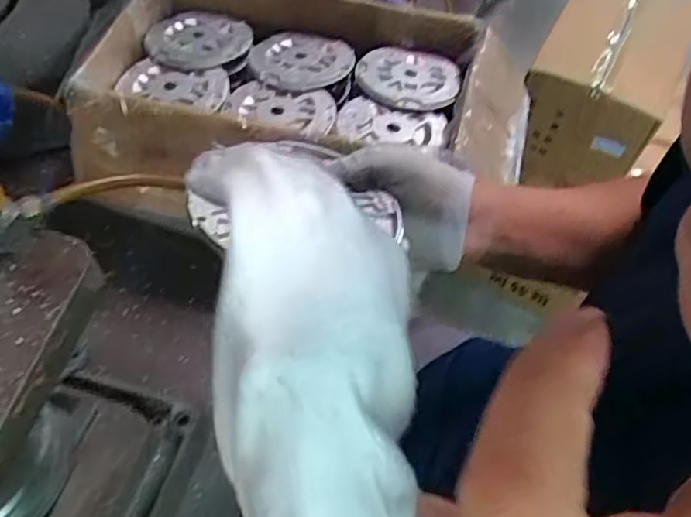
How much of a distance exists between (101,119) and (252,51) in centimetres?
22.3

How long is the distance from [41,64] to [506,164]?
0.843 meters

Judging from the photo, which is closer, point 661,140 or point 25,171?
point 25,171

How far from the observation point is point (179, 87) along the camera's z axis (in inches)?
28.61

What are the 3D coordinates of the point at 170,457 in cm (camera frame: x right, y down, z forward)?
(-18.0, 20.5, 60.9)

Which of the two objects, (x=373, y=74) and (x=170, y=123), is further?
(x=373, y=74)

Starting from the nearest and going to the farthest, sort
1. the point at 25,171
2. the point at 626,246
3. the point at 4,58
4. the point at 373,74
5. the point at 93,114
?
1. the point at 626,246
2. the point at 93,114
3. the point at 373,74
4. the point at 25,171
5. the point at 4,58

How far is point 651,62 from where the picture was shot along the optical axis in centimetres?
104.4

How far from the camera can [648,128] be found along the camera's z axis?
106.4cm

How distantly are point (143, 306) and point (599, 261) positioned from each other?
54.4cm

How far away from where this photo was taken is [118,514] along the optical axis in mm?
568

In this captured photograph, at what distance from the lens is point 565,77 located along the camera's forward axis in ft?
3.471

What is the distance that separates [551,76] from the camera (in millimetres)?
1057

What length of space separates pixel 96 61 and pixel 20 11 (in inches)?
12.02

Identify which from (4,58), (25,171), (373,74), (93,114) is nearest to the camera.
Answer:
(93,114)

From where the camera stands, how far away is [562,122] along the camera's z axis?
3.548ft

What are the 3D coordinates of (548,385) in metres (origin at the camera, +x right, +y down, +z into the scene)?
(0.038, 0.024, 0.111)

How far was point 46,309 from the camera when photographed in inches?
15.10

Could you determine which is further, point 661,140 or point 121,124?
point 661,140

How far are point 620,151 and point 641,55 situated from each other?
0.169 meters

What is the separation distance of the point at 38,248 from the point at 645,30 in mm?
1054

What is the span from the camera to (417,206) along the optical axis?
1.343 feet

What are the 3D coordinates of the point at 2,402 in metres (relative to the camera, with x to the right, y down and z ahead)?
(-0.202, 0.085, 0.348)
